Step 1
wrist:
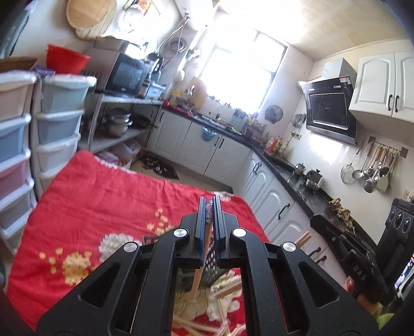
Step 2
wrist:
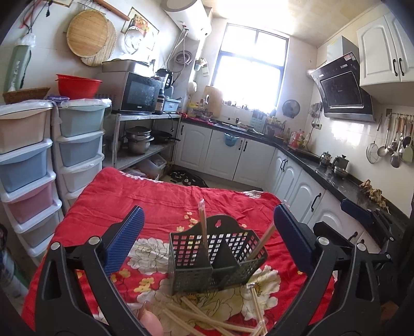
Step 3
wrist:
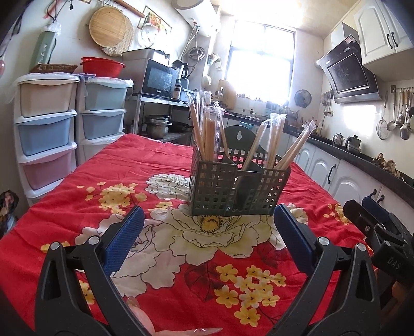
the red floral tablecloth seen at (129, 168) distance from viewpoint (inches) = 15
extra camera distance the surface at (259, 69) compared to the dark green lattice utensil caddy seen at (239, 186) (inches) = 76
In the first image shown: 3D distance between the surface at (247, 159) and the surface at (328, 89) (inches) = 51
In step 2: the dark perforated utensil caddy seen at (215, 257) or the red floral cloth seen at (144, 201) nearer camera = dark perforated utensil caddy
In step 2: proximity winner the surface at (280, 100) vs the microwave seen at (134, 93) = microwave seen at (134, 93)
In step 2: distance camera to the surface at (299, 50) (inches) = 73
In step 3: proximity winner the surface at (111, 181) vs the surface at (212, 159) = surface at (212, 159)
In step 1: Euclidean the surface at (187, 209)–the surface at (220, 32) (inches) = 109
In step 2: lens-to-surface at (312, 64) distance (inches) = 73
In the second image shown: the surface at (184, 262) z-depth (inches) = 11
